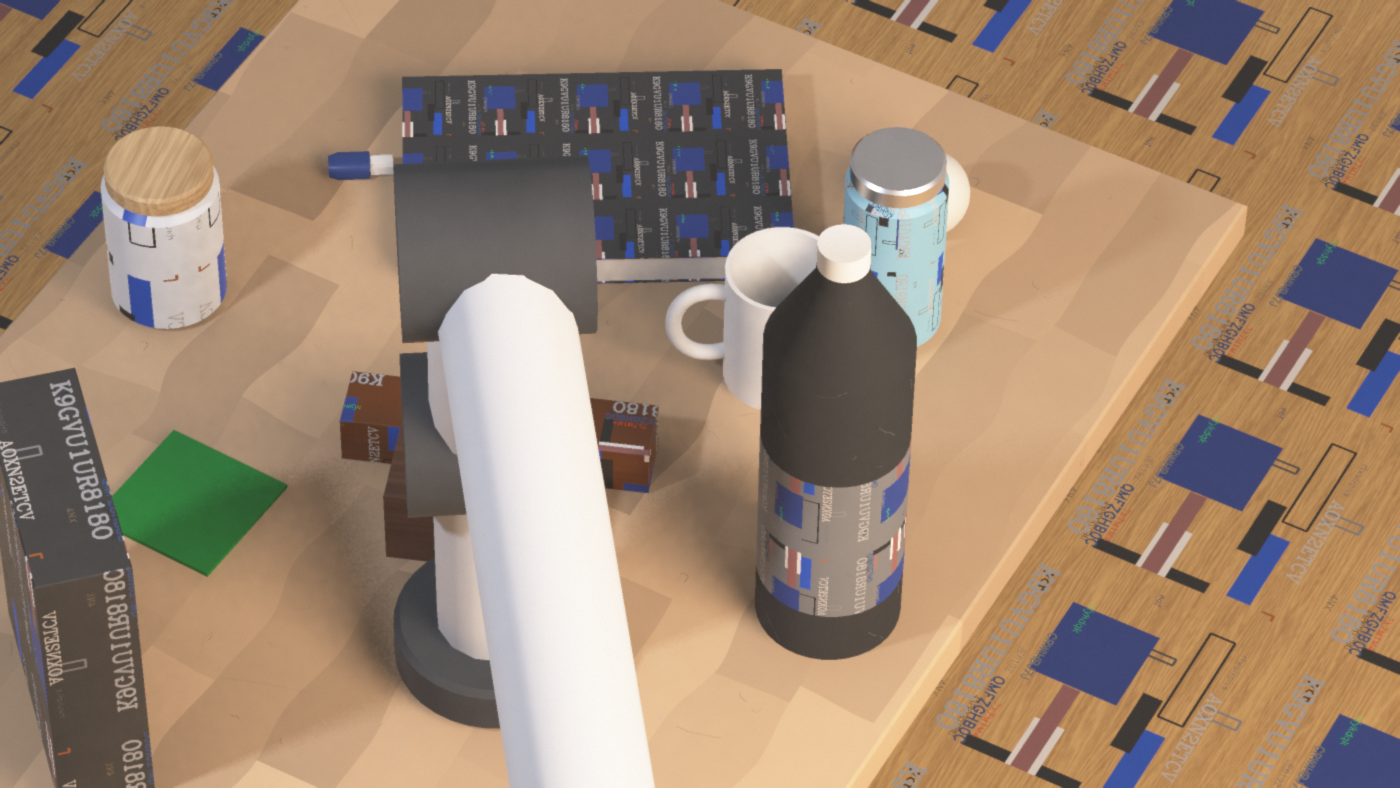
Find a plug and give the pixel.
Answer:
(358, 165)

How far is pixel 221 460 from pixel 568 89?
0.373m

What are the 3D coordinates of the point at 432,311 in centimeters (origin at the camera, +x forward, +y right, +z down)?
(276.9, -13.9, -4.3)

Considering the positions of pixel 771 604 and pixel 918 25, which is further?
pixel 918 25

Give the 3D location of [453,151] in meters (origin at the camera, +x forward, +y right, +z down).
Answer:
(3.436, -0.159, -0.156)

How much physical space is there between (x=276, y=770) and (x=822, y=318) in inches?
16.89

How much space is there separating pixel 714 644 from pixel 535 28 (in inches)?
21.41

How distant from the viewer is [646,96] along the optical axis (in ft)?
11.392

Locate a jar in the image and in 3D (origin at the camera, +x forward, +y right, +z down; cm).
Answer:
(163, 228), at (328.4, -33.0, -10.2)

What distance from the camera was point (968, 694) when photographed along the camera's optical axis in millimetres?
4250

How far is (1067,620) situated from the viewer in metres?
4.303

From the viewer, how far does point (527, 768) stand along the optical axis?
2672 mm

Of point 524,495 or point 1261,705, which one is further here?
point 1261,705

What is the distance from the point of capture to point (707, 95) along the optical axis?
3.473 meters

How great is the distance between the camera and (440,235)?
275.7cm

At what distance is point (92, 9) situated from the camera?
4.771 m

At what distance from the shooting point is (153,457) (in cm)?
328.1

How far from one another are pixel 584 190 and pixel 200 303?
630 mm

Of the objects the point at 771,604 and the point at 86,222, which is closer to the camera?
the point at 771,604
